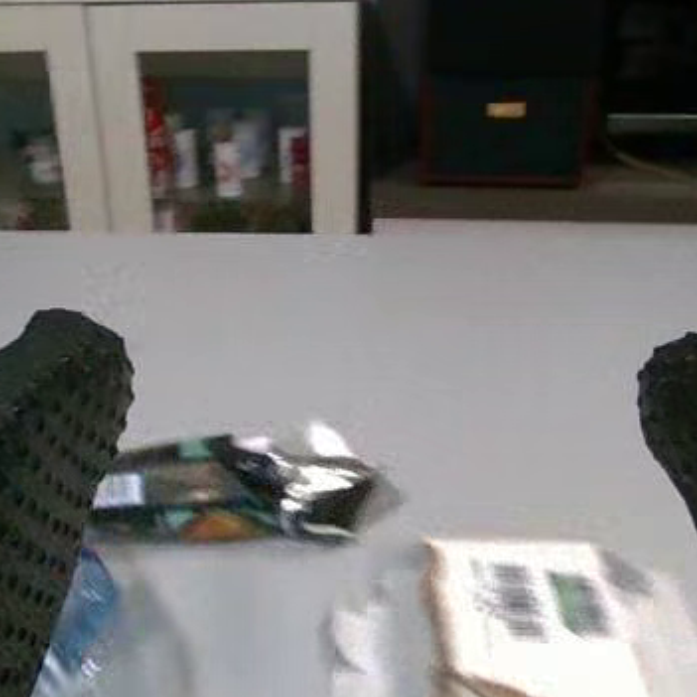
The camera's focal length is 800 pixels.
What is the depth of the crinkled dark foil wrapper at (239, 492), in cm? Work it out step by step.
Actual size ≈ 3.8 cm
Opposite edges: (239, 437), (239, 541)
Size in the image = 541 − 437 = 104 px
Depth = focal length × actual size / size in the image = 800 × 3.8 / 104 = 29.2 cm
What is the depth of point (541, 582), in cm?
24.0
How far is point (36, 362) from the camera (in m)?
0.08
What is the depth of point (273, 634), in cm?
25.5
